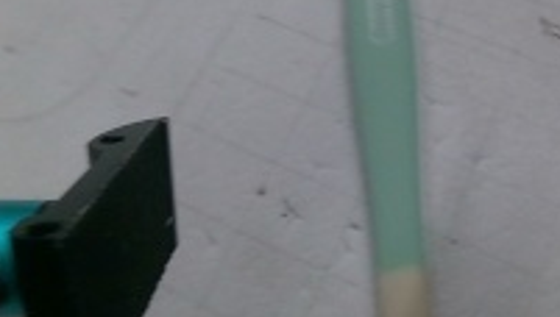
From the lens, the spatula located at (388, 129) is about 158 millimetres away.
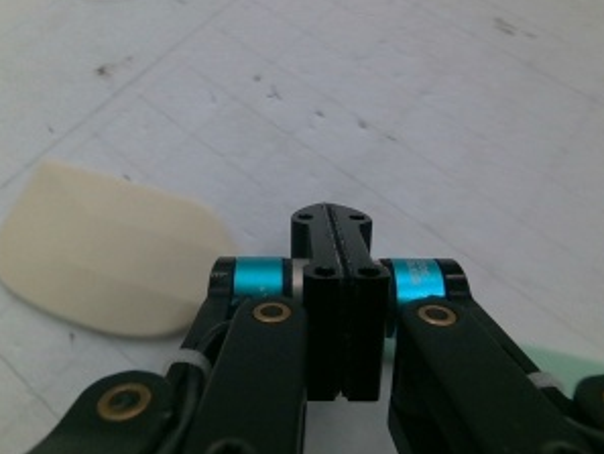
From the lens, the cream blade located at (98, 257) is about 120 millimetres away.
